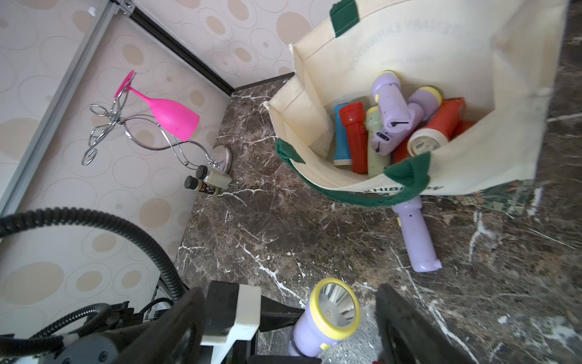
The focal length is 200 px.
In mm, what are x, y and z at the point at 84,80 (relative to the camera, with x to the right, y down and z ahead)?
(-582, -264, 576)

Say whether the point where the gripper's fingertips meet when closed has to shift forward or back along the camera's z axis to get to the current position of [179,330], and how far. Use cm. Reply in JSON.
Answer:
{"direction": "back", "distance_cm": 2.0}

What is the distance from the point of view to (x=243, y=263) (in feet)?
1.812

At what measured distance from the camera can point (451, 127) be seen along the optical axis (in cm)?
29.4

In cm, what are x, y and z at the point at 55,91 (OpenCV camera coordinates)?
(-61.7, -21.9, 53.4)

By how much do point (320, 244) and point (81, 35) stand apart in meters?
0.822

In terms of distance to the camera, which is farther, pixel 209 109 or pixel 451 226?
pixel 209 109

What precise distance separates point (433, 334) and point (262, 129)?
65.8 cm

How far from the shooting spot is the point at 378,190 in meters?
0.231

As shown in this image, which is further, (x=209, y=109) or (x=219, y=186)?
(x=209, y=109)

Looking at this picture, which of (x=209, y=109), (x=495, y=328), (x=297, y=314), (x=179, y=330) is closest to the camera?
(x=179, y=330)

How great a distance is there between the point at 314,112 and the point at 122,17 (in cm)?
71.1

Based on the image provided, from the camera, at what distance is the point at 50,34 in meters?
0.519

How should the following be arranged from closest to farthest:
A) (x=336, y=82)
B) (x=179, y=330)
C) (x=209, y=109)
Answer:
(x=179, y=330) → (x=336, y=82) → (x=209, y=109)

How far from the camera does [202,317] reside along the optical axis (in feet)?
0.311

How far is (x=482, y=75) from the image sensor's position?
0.879 ft

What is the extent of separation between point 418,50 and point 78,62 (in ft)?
2.666

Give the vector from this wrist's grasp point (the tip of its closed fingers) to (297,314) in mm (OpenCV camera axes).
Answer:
(8, 97, 148)

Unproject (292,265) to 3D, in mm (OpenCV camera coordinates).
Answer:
(6, 179, 461)

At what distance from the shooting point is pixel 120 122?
0.523 meters

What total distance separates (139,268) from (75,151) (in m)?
0.404

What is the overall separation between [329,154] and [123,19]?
745 mm

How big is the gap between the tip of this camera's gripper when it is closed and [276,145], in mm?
200

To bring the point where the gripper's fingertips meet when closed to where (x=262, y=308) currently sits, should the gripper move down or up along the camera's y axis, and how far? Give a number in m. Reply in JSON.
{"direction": "down", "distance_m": 0.086}

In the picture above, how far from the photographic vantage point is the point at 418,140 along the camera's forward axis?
0.281 m

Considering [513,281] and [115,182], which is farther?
[115,182]

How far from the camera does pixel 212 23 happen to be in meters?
0.613
